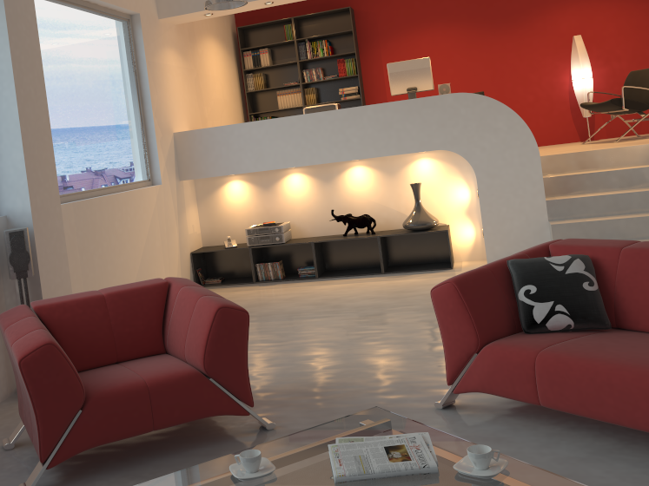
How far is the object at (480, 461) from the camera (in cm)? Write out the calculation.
Opposite edges: (454, 464), (507, 464)
Physical span ≈ 17.4 cm
Apparent span = 507 - 454 = 53 px
Focal length ≈ 770 px
Depth = focal length * physical span / apparent span = 770 * 17.4 / 53 = 252.8 cm
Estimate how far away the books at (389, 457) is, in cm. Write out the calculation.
Opposite edges: (330, 461), (434, 450)
Physical span ≈ 36.6 cm
Apparent span = sqrt((434 - 330)^2 + (461 - 450)^2) = 105 px
Depth = focal length * physical span / apparent span = 770 * 36.6 / 105 = 268.4 cm
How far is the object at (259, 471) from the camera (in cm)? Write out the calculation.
Opposite edges: (230, 471), (271, 462)
Physical span ≈ 15.0 cm
Apparent span = sqrt((271 - 230)^2 + (471 - 462)^2) = 42 px
Depth = focal length * physical span / apparent span = 770 * 15.0 / 42 = 275.0 cm
